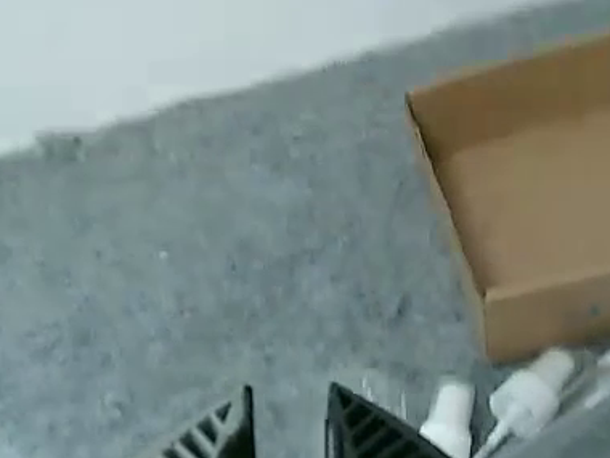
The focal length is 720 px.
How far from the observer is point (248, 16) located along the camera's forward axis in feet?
1.62

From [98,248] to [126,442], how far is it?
14.2 cm

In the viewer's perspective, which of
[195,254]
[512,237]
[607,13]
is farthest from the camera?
[607,13]

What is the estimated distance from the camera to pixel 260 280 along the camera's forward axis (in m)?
0.40

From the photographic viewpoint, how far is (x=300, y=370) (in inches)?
13.94

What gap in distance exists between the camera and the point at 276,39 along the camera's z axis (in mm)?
506

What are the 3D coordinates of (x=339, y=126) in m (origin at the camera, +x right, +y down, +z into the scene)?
(0.022, -0.066, 0.475)

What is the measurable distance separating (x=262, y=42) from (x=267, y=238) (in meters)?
0.16

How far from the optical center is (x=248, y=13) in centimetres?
49.1

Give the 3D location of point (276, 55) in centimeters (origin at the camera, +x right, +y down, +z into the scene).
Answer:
(-1.9, -11.9, 51.5)

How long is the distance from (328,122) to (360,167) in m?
0.05

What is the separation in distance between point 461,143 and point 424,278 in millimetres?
93

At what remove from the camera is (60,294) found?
434 millimetres

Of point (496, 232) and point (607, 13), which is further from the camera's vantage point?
point (607, 13)

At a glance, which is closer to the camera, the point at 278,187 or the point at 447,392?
the point at 447,392

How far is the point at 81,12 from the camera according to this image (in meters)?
0.48

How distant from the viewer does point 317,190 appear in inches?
17.29
